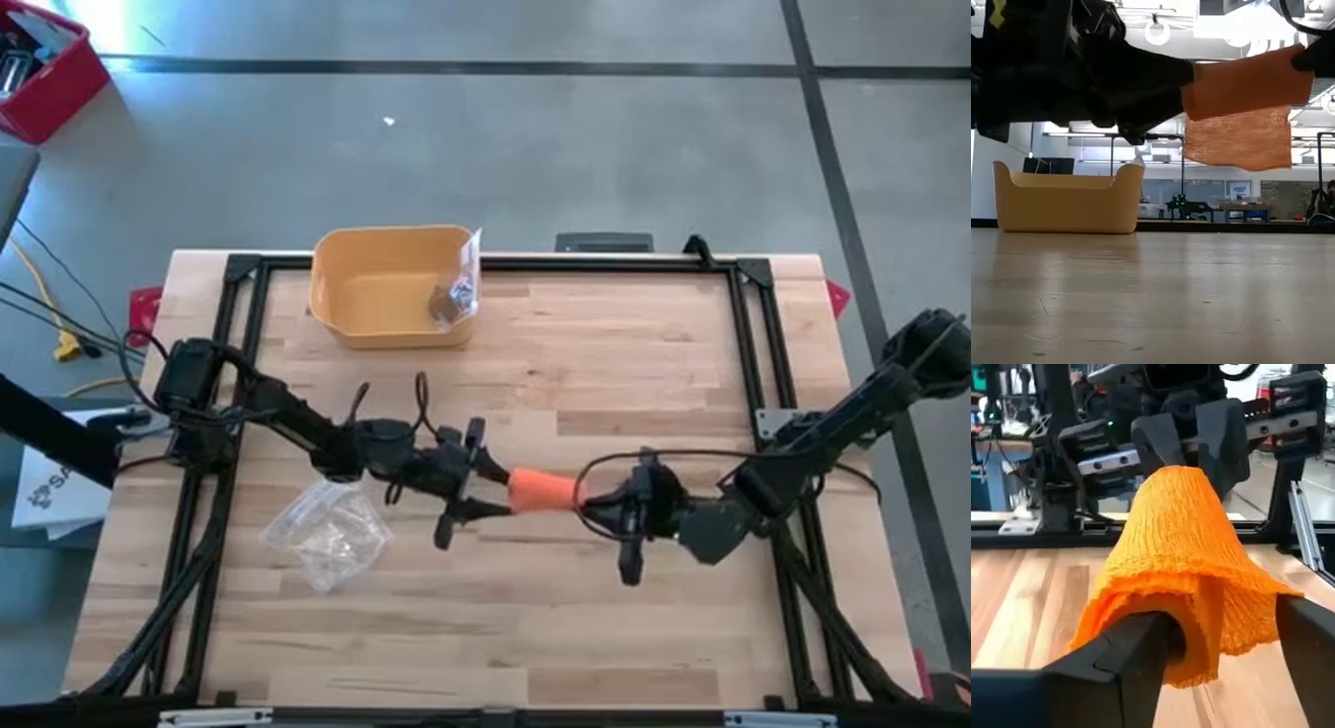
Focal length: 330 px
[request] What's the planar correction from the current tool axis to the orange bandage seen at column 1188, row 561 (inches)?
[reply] 0.4 left and 0.7 up
